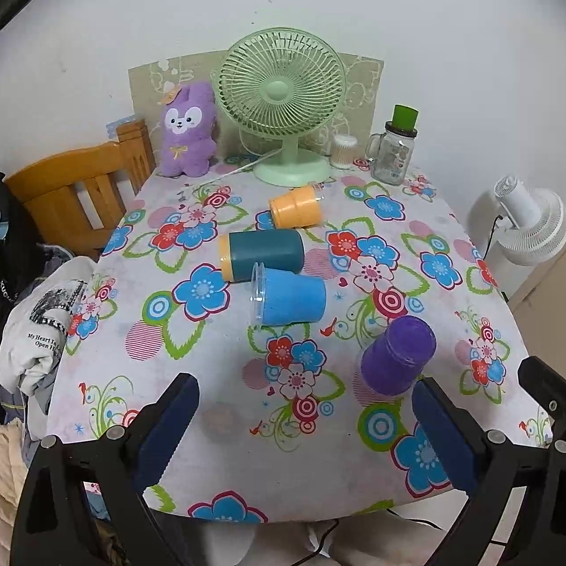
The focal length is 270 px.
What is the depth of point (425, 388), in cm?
9.6
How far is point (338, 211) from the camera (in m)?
0.484
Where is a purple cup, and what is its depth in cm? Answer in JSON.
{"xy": [390, 365], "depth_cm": 24.5}
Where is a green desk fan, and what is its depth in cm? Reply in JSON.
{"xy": [279, 81], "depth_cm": 31.7}
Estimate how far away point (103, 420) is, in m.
0.235
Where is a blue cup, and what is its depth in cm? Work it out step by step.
Location: (284, 297)
Opposite edges: (251, 294), (325, 294)
Size in pixels = 325 - 251 = 74 px
Real size ≈ 8.3 cm
Distance = focal length * real size / size in pixels = 270 * 8.3 / 74 = 30.3 cm
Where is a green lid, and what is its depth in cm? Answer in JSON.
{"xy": [405, 115], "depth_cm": 44.1}
